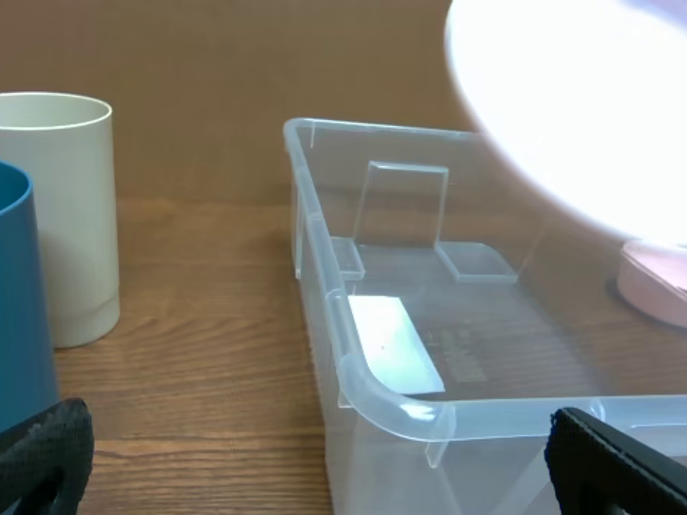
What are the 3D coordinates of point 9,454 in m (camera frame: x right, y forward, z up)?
(-0.051, 0.068, -0.030)

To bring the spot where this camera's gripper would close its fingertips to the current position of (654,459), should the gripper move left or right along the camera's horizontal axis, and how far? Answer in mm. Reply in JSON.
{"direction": "right", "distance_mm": 52}

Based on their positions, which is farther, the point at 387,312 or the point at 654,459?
the point at 387,312

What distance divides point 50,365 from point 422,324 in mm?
284

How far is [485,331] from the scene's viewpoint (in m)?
0.416

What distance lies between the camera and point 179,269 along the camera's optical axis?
44.9cm

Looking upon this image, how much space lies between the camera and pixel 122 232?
1.636 feet

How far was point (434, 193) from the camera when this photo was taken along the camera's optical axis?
20.52 inches

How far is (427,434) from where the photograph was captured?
149mm

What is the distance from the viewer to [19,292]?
19.7 centimetres

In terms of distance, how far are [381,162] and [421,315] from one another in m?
0.171

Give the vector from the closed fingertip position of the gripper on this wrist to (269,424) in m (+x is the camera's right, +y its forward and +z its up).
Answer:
(-0.044, 0.208, -0.076)

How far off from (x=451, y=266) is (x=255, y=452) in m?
0.304

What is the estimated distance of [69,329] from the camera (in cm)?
32.8

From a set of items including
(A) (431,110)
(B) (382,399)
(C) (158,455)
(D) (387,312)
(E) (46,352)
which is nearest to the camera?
(B) (382,399)

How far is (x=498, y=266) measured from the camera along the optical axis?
520 mm

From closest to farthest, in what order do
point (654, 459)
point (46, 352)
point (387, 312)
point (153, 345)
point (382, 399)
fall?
point (654, 459) → point (382, 399) → point (46, 352) → point (153, 345) → point (387, 312)

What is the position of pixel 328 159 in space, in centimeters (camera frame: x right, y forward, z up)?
(-1.6, 47.3, 9.9)

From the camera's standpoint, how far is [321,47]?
0.534 m

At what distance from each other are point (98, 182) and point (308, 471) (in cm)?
22.6

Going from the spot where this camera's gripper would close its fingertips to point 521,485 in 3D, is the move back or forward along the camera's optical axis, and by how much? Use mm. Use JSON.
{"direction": "forward", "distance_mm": 85}

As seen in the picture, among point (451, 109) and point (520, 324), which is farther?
point (451, 109)

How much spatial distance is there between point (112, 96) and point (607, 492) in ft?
1.903

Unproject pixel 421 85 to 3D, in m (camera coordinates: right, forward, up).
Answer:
(0.096, 0.578, 0.213)

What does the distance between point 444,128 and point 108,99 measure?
0.411 m

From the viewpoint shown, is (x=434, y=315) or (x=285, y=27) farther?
(x=285, y=27)

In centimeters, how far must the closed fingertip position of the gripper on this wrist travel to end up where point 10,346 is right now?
17.9
